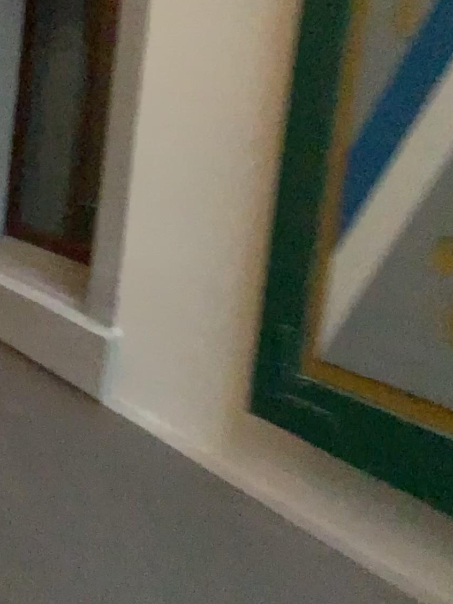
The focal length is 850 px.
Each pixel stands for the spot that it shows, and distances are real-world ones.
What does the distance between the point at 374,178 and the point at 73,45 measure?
6.19ft

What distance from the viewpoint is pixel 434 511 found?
1.30m

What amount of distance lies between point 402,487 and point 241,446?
1.48ft

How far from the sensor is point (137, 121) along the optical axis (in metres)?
1.93

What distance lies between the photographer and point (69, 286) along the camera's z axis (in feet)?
7.92

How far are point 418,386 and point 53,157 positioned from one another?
1.98 metres

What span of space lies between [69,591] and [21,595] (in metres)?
0.28

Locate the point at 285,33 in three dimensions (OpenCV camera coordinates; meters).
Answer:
(0.11, -0.49, 1.55)

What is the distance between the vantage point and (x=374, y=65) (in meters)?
1.29

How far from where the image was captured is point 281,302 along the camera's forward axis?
1592 mm

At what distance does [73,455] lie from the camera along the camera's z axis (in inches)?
84.2

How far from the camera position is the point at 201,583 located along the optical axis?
5.71 feet

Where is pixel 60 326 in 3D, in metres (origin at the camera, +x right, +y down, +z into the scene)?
(-0.42, 0.06, 2.15)

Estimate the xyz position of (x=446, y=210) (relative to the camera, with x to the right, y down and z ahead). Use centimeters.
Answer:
(31, -13, 120)

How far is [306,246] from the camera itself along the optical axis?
1518mm

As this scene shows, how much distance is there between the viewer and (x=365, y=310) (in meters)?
1.33

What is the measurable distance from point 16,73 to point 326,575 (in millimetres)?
1988
